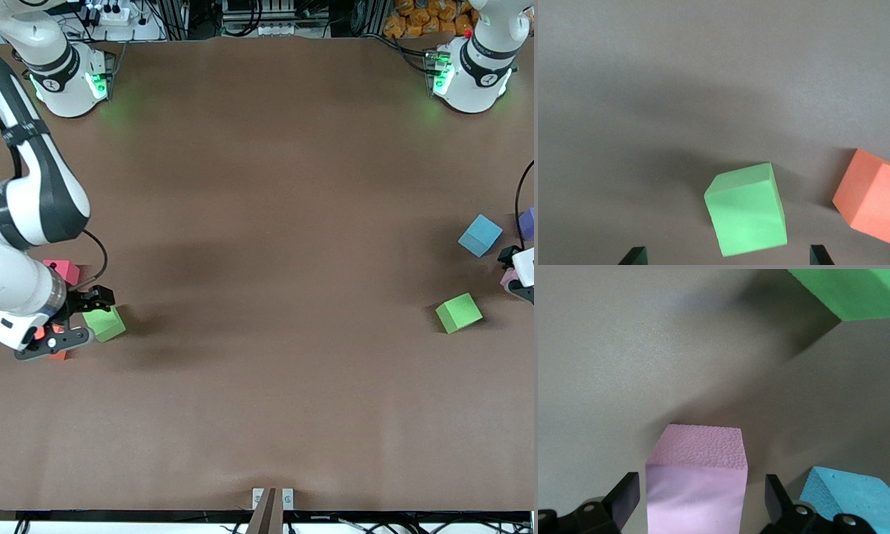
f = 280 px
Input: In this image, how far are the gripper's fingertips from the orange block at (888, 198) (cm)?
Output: About 14.7 centimetres
